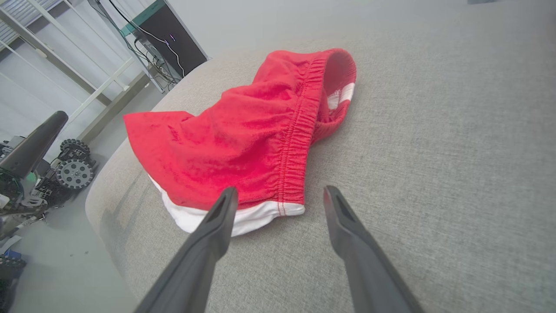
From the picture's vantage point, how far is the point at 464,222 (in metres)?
0.117

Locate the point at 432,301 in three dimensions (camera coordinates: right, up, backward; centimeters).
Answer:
(8.2, -6.7, -10.9)

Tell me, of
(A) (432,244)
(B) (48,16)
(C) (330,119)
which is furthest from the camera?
(B) (48,16)

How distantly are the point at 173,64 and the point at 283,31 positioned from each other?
112.9 cm

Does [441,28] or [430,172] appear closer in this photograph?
[430,172]

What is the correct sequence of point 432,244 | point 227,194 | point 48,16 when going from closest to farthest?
point 227,194
point 432,244
point 48,16

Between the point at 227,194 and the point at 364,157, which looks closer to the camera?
the point at 227,194

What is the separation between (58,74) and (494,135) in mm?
2628

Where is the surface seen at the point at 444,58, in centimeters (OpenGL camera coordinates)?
(15.5, 10.6, -19.0)

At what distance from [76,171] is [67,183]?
80 millimetres

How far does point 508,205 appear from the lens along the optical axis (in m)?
0.111

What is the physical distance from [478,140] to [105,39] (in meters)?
2.630

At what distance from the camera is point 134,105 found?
6.252ft

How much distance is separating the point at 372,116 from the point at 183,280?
188mm

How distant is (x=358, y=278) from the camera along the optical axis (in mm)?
67

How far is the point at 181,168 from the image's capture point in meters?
0.189

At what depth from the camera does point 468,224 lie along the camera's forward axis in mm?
116

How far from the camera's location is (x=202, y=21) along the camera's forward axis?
82.7cm

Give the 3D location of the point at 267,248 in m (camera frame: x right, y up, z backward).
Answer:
(-0.008, -0.060, -0.171)

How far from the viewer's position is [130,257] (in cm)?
27.2

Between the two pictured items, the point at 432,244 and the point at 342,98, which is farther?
the point at 342,98

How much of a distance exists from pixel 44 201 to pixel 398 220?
193.6 cm

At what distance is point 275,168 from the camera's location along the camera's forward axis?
0.159 m
